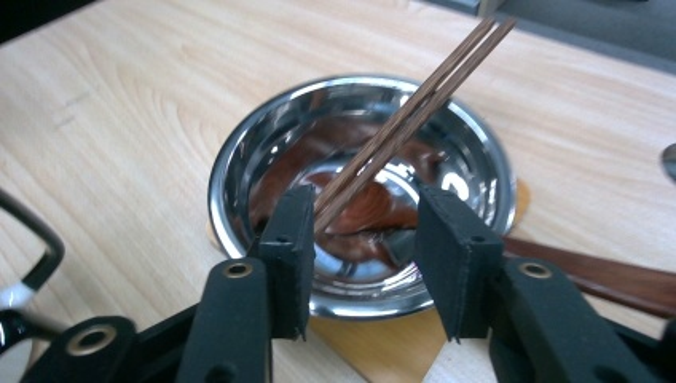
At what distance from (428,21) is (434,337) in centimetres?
27.5

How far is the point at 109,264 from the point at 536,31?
1557mm

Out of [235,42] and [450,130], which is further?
[235,42]

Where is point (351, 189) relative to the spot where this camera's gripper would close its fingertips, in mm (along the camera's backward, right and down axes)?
(-40, -2, -7)

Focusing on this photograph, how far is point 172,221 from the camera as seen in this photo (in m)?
0.208

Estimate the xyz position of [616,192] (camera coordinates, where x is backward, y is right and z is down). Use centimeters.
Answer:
(-19.8, 16.1, 0.1)

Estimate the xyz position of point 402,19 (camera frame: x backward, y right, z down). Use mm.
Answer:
(-319, 61, -158)

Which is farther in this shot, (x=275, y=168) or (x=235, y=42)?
(x=235, y=42)

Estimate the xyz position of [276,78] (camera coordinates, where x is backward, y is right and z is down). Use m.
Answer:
(-0.281, -0.049, -0.091)

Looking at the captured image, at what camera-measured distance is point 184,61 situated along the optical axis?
306mm

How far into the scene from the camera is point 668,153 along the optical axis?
0.211m

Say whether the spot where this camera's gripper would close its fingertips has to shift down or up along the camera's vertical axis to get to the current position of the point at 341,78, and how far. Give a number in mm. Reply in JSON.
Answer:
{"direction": "up", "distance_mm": 70}

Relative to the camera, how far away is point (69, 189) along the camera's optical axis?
0.229 metres

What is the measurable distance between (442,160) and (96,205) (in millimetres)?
214

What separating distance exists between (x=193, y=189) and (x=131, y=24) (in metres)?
0.244

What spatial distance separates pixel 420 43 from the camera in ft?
0.969

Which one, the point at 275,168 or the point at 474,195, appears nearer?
the point at 474,195

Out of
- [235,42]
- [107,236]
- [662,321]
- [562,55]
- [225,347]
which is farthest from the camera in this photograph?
[235,42]

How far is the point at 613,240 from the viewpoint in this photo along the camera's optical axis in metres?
0.181

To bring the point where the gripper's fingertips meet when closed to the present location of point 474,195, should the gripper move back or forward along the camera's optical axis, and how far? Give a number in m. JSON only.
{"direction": "forward", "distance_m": 0.046}

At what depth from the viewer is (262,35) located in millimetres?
321

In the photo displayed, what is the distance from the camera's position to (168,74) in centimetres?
29.7

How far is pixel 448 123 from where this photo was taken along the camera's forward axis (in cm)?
17.8

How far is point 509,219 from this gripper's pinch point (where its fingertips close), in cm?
6.4

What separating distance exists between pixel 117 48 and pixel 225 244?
0.297 meters

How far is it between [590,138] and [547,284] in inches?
8.21

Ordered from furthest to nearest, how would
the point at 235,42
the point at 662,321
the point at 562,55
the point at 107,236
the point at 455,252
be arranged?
the point at 235,42 → the point at 562,55 → the point at 107,236 → the point at 662,321 → the point at 455,252
